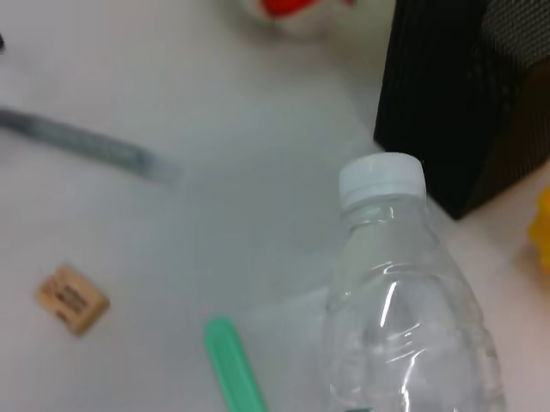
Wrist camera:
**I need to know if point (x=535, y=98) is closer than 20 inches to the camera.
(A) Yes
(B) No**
A

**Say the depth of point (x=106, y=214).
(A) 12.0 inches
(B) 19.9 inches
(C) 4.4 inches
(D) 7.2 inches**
A

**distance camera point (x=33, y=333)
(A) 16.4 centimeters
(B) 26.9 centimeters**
B

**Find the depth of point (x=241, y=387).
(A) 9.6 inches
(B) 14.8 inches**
A

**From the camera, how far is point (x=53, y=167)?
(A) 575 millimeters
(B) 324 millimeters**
B

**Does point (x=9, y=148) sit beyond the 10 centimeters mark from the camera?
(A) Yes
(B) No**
A

